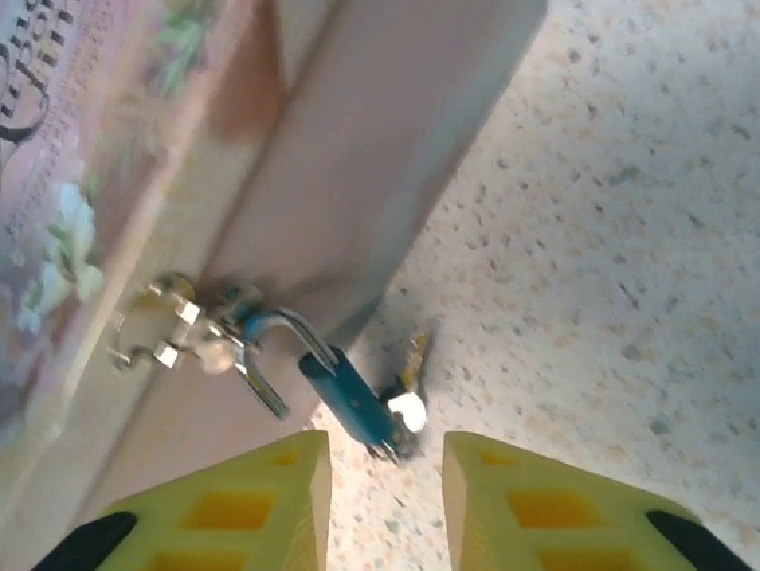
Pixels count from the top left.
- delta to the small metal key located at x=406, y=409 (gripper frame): 6 mm right, then 34 mm down, then 51 mm forward.
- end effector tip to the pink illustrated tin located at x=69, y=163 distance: 94 mm.
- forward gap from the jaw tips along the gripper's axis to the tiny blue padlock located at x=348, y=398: 39 mm.
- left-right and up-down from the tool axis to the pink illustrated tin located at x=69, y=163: 71 mm left, then 40 mm up.
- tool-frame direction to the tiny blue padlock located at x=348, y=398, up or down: Down.
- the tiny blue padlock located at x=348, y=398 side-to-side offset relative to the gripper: 10 mm left.
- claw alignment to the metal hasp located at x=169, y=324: 45 mm left, then 13 mm up.
